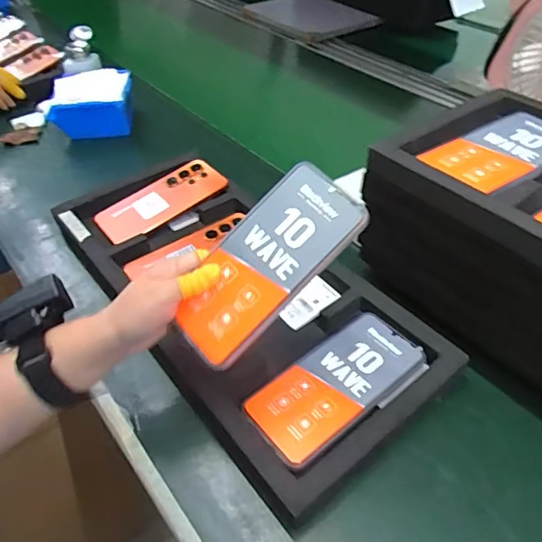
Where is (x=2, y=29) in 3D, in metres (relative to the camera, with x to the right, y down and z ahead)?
(-0.590, -0.531, 1.047)

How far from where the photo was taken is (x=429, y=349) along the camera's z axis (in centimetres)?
46.1

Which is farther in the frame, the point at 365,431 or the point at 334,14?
the point at 334,14

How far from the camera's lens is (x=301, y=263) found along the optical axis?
1.235 feet

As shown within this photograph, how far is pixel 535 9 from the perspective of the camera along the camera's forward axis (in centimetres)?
65.9

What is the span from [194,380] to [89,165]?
45.0 centimetres

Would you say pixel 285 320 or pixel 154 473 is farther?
pixel 285 320

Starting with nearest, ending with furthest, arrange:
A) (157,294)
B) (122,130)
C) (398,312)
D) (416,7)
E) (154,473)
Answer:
(157,294)
(154,473)
(398,312)
(122,130)
(416,7)

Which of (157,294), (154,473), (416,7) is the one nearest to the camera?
(157,294)

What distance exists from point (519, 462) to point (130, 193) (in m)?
0.54

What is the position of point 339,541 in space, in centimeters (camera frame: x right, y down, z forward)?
(5.3, 20.7, 36.5)

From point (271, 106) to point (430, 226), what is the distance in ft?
2.93

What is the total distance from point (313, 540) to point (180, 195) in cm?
44.1

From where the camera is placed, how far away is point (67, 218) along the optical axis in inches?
23.77

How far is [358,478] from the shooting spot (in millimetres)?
396

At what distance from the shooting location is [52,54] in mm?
941

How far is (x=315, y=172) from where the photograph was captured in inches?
15.35

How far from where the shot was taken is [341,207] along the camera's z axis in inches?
15.05

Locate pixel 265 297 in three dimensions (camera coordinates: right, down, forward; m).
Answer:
(-0.004, 0.021, 0.377)

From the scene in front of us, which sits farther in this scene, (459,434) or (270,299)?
(459,434)

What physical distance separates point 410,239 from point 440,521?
0.25 m

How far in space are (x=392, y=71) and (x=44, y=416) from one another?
97.9 cm

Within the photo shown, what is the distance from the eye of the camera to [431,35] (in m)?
1.27
